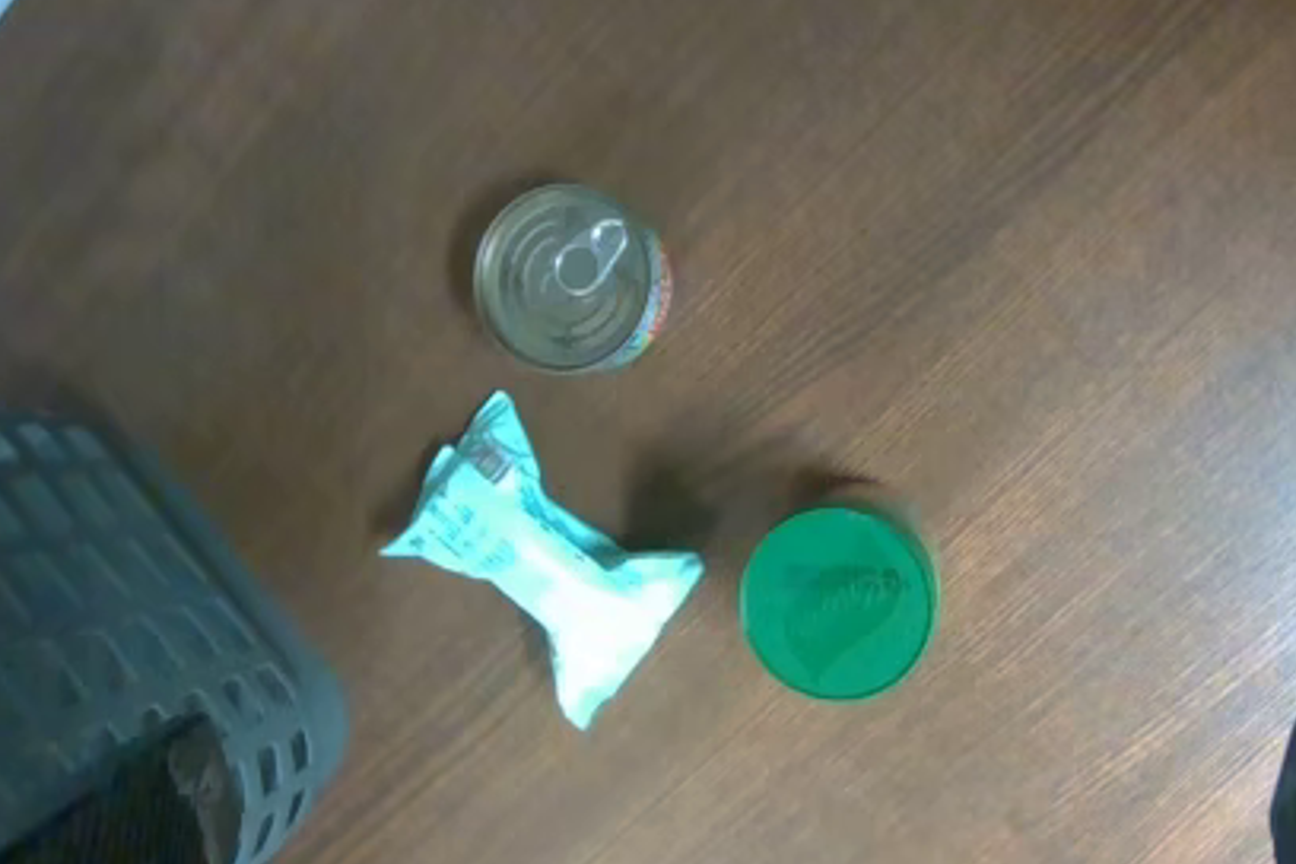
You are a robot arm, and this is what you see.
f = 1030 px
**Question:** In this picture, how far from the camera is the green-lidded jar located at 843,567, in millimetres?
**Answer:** 346 millimetres

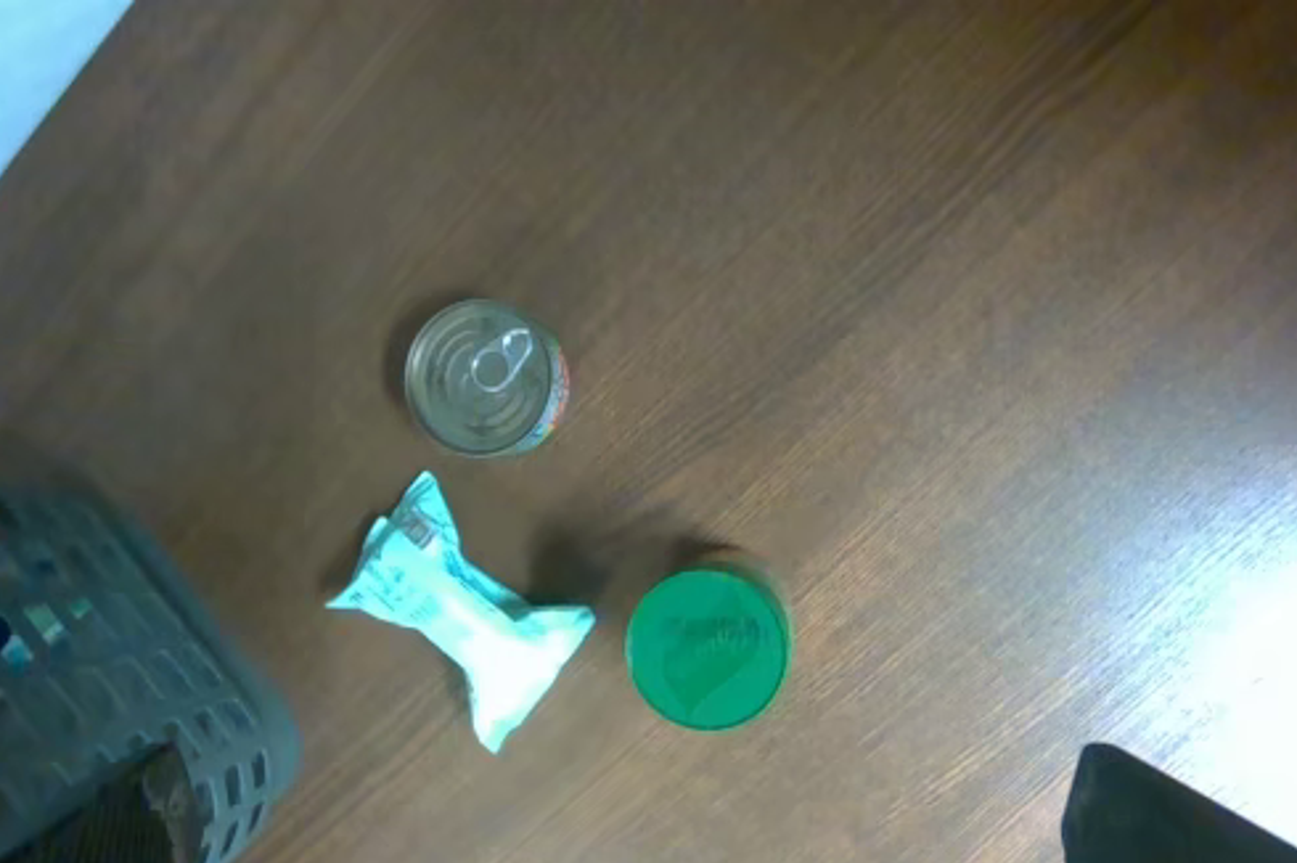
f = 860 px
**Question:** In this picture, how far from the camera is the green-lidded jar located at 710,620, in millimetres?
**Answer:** 346 millimetres

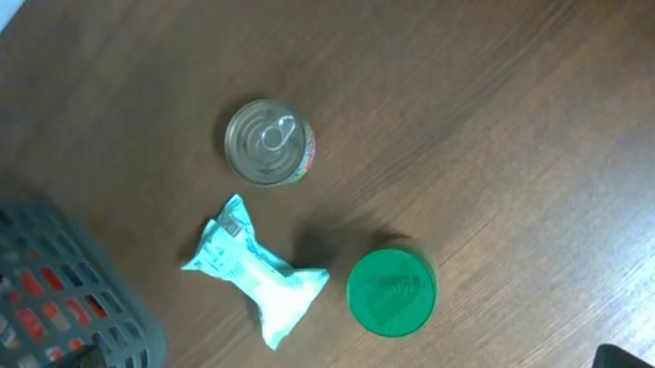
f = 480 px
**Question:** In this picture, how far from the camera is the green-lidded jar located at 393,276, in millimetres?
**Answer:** 345 millimetres

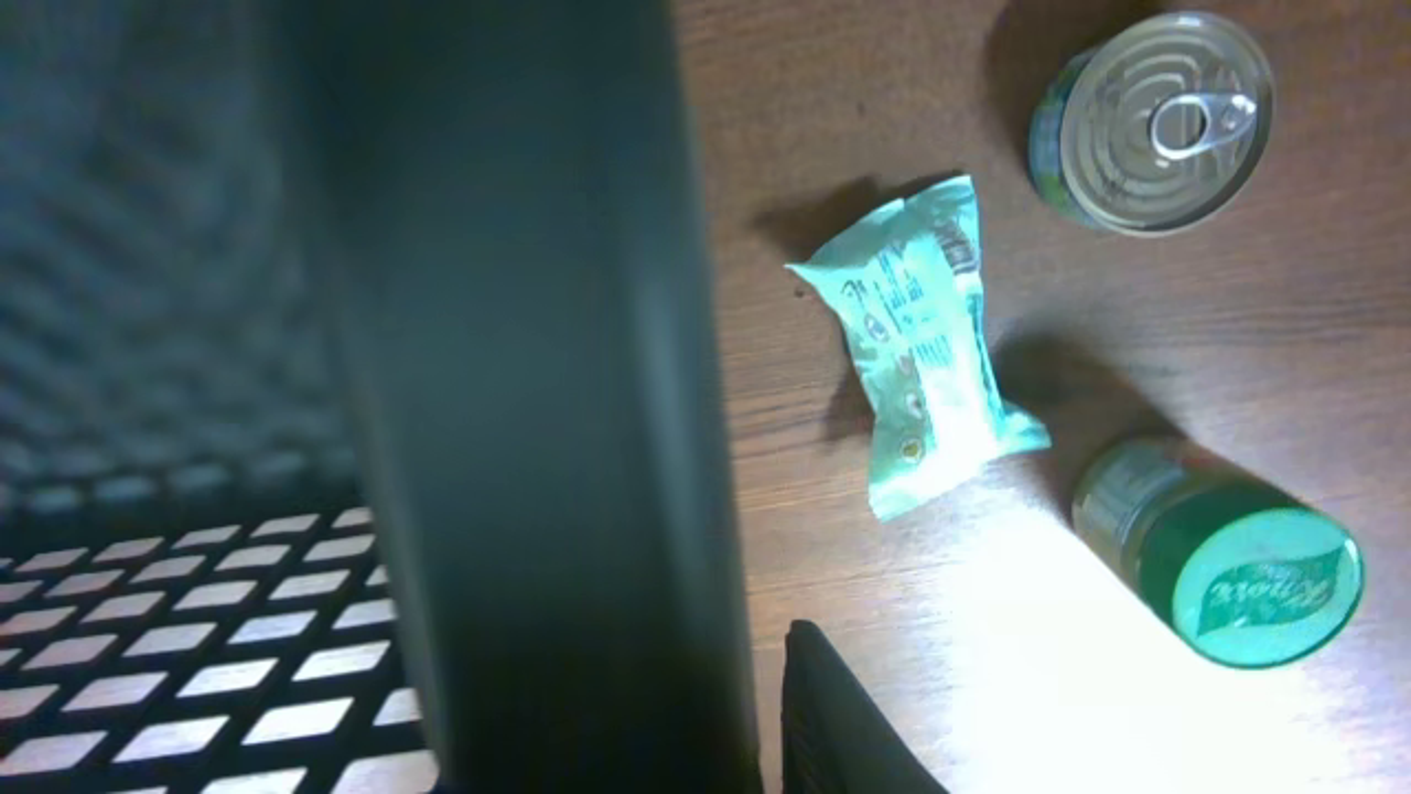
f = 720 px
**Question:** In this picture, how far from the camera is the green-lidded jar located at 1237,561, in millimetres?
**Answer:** 251 millimetres

